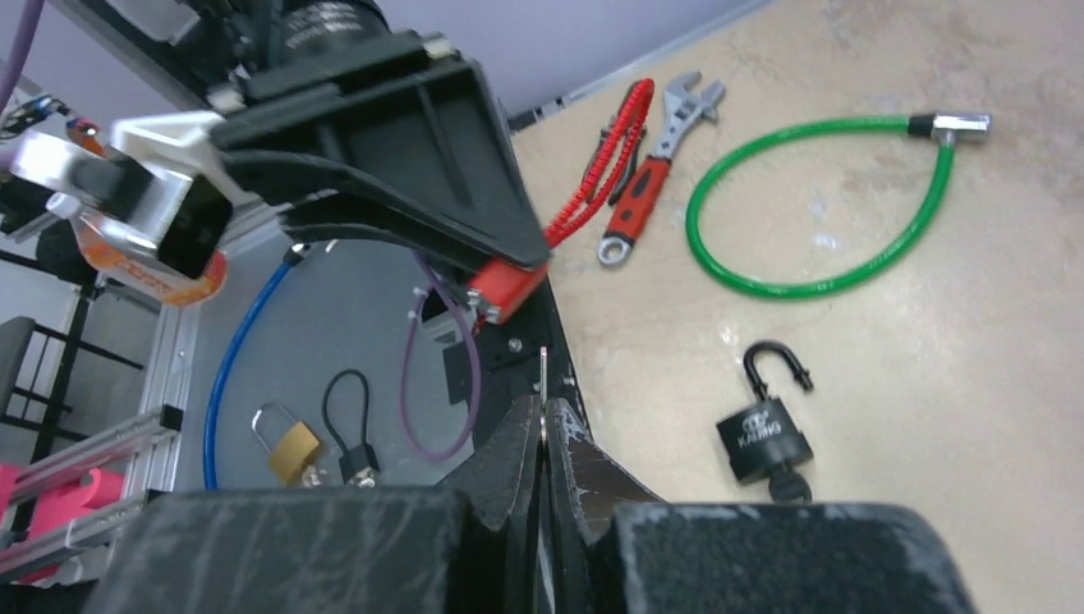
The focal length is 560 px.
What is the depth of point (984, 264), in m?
0.421
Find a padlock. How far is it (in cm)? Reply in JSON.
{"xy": [295, 453], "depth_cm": 57.3}
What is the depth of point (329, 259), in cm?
72.4
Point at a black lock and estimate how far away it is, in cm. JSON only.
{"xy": [766, 444], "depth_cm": 39.6}
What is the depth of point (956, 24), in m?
0.527
